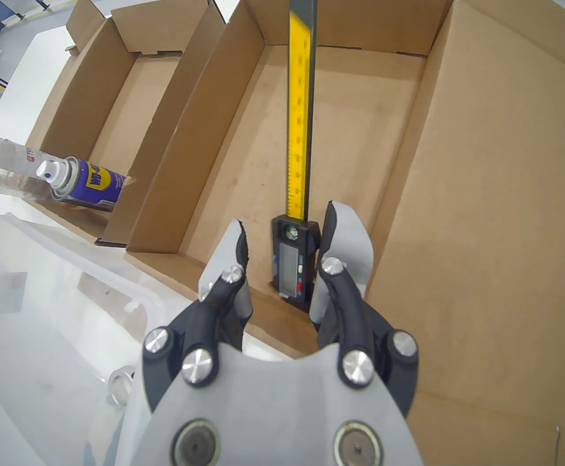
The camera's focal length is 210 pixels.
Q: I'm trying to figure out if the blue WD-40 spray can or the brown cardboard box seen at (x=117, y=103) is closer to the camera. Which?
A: blue WD-40 spray can
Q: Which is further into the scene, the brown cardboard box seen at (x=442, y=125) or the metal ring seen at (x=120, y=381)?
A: metal ring
